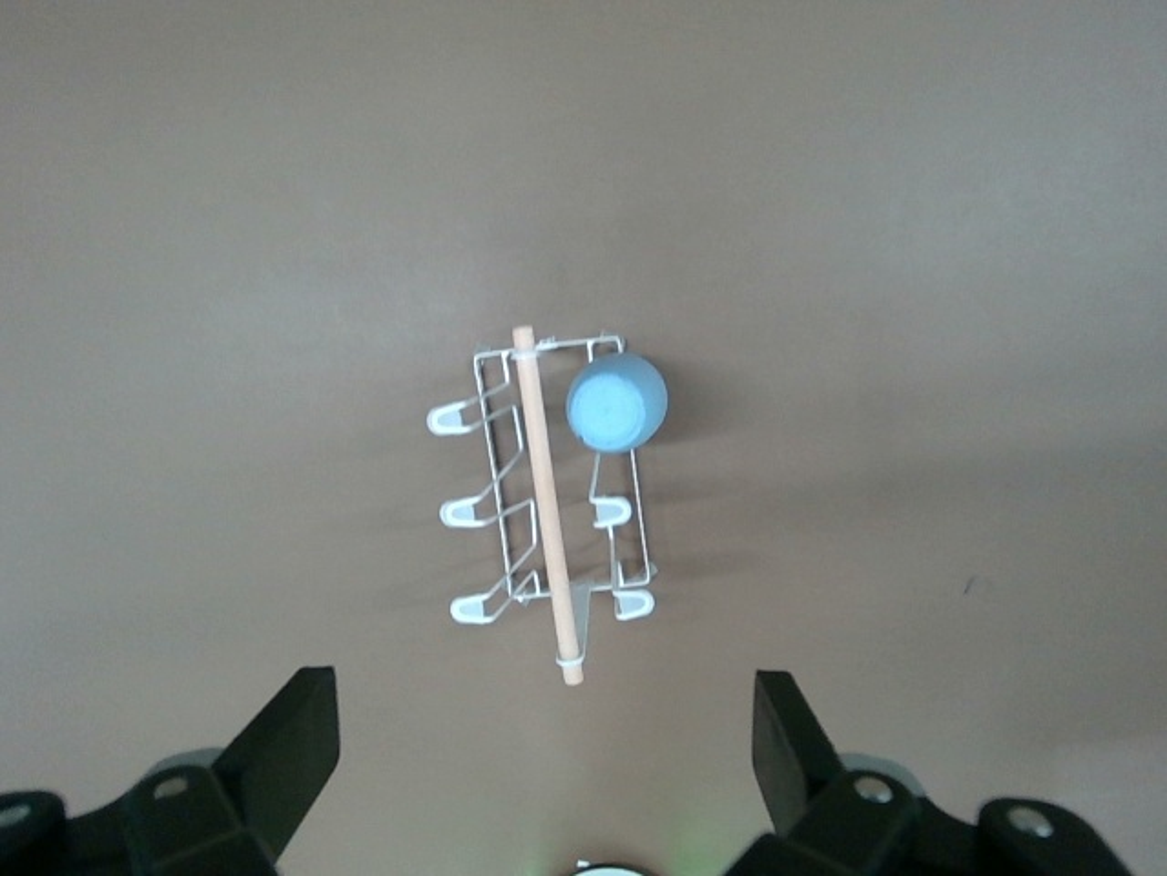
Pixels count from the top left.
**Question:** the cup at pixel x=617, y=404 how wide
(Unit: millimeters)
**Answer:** 77 mm

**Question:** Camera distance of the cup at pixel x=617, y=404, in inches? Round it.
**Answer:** 19 in

